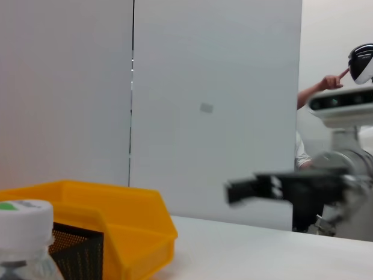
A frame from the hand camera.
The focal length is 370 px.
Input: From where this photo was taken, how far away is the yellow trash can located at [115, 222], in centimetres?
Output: Roughly 55.6cm.
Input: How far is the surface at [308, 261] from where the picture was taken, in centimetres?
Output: Close to 61.3cm.
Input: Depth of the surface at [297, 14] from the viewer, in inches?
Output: 30.8in.
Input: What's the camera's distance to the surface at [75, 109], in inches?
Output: I'd say 28.3in.
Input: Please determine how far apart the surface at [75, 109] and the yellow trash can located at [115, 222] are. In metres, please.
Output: Best guess: 0.268m.
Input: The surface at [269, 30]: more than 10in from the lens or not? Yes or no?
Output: yes
